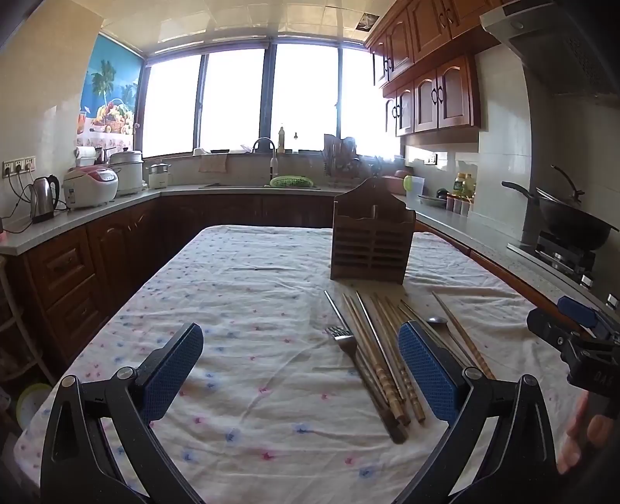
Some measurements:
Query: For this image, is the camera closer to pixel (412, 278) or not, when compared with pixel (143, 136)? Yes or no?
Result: Yes
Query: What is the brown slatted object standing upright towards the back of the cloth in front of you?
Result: It looks like a wooden holder for utensils.
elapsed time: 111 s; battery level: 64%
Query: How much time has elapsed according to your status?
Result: 111 seconds
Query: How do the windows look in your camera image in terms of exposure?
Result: Overexposed, almost pure white
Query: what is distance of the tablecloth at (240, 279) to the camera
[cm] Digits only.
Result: 40.4
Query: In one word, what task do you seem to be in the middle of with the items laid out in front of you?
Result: Tidying
